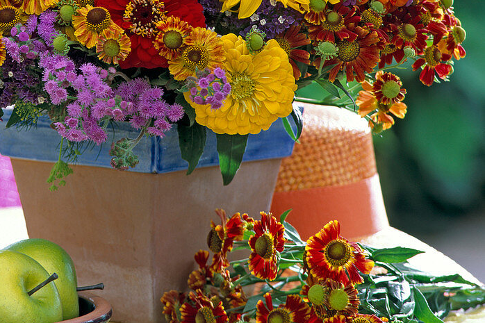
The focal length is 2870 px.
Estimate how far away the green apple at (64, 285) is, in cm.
188.9
